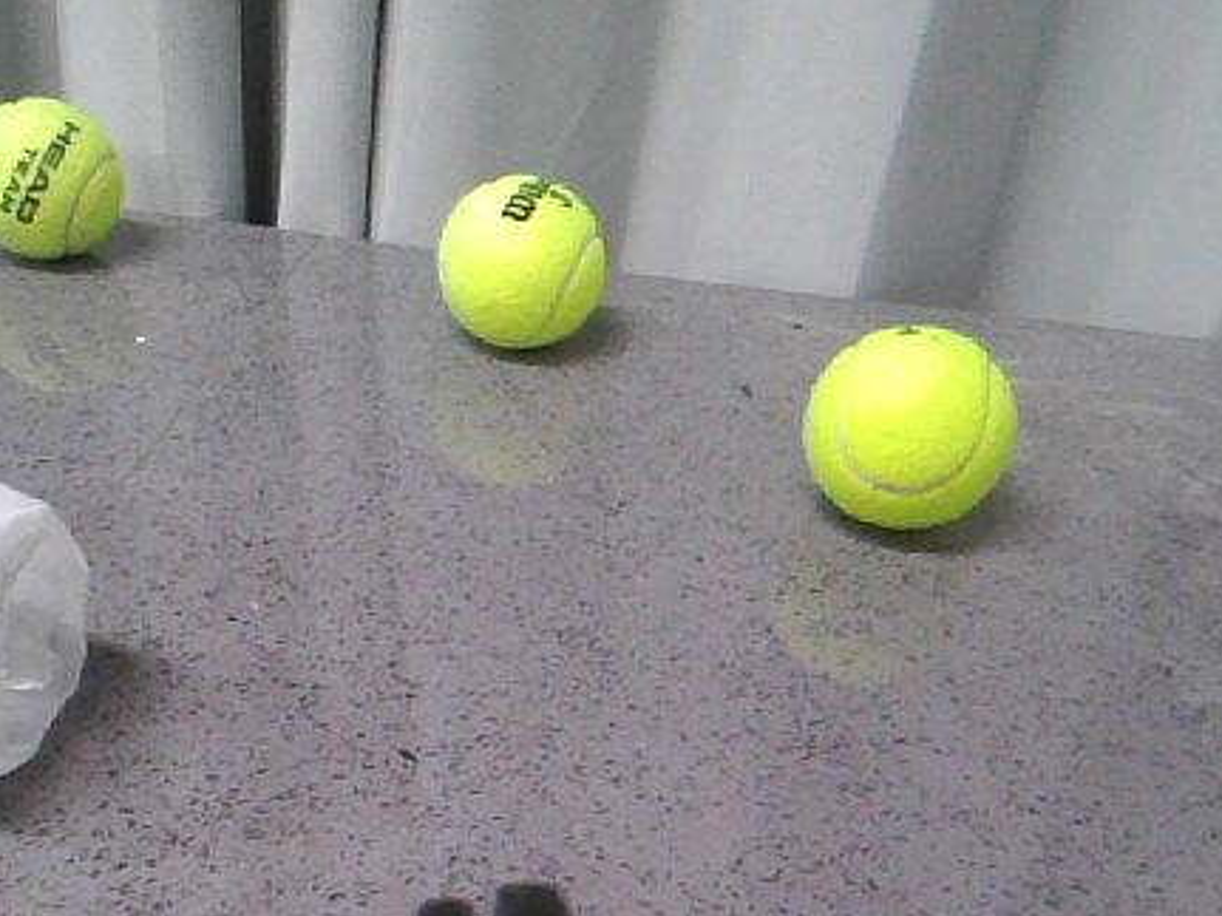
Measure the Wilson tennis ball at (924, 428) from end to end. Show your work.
True size ≈ 6.6 cm
Opposite edges: (803, 428), (1016, 428)
Apparent size = 1016 - 803 = 213 px
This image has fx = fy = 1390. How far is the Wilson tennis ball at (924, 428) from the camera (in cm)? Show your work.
Depth = focal length × true size / apparent size = 1390 × 6.6 / 213 = 43.1 cm
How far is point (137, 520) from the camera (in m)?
0.45
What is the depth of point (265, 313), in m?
0.59
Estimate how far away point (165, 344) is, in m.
0.56
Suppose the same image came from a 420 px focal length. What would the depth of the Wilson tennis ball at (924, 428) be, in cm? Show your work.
Depth = focal length × true size / apparent size = 420 × 6.6 / 213 = 13.0 cm
